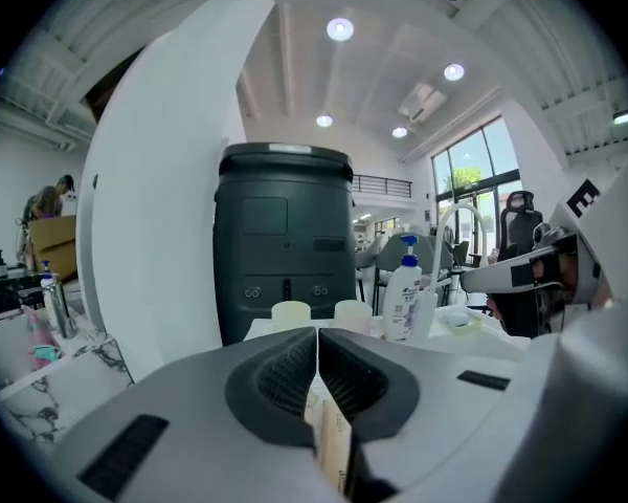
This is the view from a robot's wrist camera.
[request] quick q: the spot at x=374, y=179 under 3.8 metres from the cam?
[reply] No.
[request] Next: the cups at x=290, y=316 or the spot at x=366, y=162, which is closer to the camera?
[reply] The cups at x=290, y=316 is the nearer one.
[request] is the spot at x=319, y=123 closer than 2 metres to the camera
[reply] No.
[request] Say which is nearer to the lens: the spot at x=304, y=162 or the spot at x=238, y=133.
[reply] The spot at x=304, y=162 is nearer.
